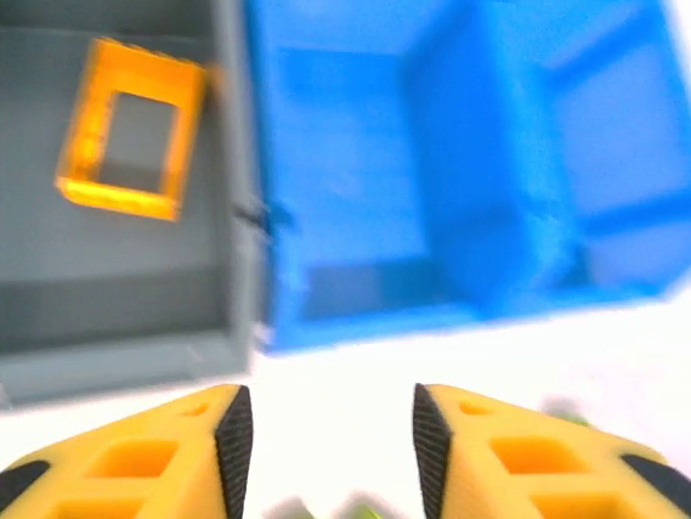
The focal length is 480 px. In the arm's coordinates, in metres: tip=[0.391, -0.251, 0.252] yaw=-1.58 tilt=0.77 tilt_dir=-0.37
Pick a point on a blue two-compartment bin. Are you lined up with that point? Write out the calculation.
Blue two-compartment bin: pixel (457, 144)
Going straight down, the gripper lands at: (224, 374)
Offset right in the picture ≈ 0.149 m
Offset up in the picture ≈ 0.148 m
Picture right, in the arm's axes = (cos(yaw), sin(yaw)) = (cos(-1.58), sin(-1.58)) = (-0.009, -1.000)
Picture up, in the arm's axes = (-sin(yaw), cos(yaw)) = (1.000, -0.009)
Move = offset right · picture right + offset up · picture up = 0.149 · (-0.009, -1.000) + 0.148 · (1.000, -0.009) = (0.147, -0.150) m
Target = tip + move = (0.391, -0.251) + (0.147, -0.150) = (0.538, -0.401) m
Distance to move = √(0.147² + (-0.150)²) = 0.210 m
Lined up (within 0.02 m)? 0.210 ≥ 0.02, so no
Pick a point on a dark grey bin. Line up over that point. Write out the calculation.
Dark grey bin: pixel (92, 362)
Going straight down, the gripper lands at: (224, 374)
Offset right in the picture ≈ -0.064 m
Offset up in the picture ≈ 0.006 m
Picture right, in the arm's axes = (cos(yaw), sin(yaw)) = (cos(-1.58), sin(-1.58)) = (-0.009, -1.000)
Picture up, in the arm's axes = (-sin(yaw), cos(yaw)) = (1.000, -0.009)
Move = offset right · picture right + offset up · picture up = -0.064 · (-0.009, -1.000) + 0.006 · (1.000, -0.009) = (0.007, 0.064) m
Target = tip + move = (0.391, -0.251) + (0.007, 0.064) = (0.398, -0.187) m
Distance to move = √(0.007² + 0.064²) = 0.064 m
Lined up already (within 0.02 m)? 0.064 ≥ 0.02, so no
